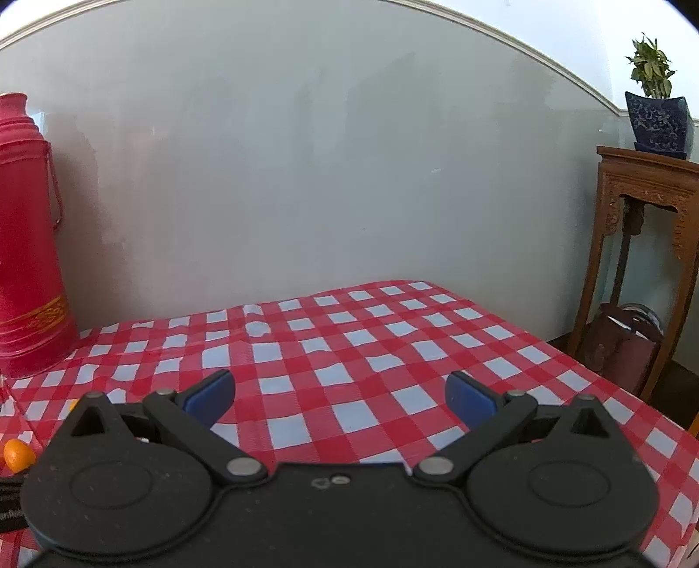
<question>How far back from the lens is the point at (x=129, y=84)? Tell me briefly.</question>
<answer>It's about 33 centimetres away.</answer>
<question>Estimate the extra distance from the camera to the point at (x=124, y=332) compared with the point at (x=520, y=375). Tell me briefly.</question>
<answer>It's 9 centimetres farther away.</answer>
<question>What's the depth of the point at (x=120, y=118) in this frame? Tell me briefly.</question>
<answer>Around 35 centimetres.</answer>
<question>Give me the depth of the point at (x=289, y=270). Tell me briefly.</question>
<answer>About 52 centimetres from the camera.</answer>
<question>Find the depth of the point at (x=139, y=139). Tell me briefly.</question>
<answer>I'd estimate 37 centimetres.</answer>
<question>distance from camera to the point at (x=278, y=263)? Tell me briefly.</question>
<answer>About 51 centimetres from the camera.</answer>
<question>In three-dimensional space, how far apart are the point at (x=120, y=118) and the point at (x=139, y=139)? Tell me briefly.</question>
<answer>The distance is about 5 centimetres.</answer>
